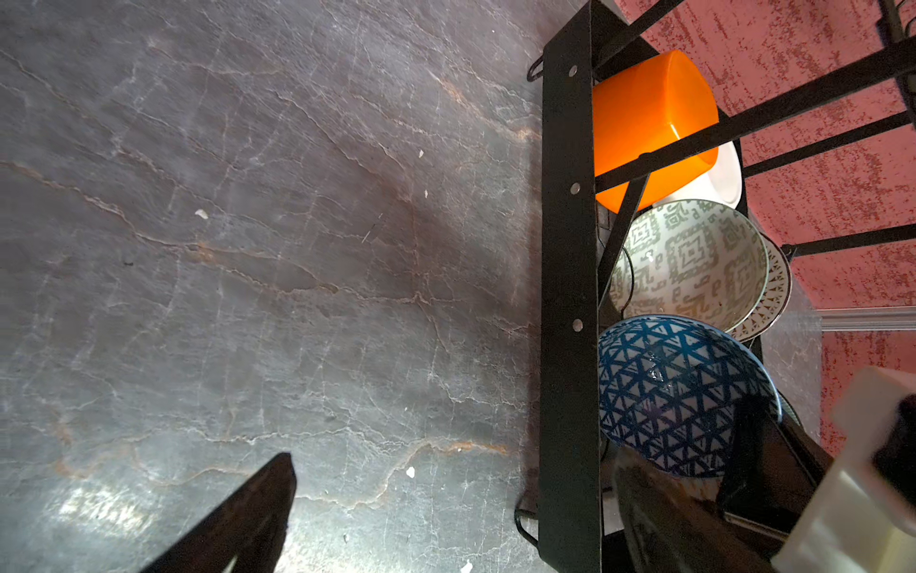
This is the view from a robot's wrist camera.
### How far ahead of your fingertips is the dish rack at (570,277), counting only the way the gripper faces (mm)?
149 millimetres

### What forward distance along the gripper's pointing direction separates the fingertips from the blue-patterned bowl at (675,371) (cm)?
11.7 centimetres

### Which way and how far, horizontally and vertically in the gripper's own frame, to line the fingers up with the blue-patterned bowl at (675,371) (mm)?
right by 161 millimetres, then down by 67 millimetres

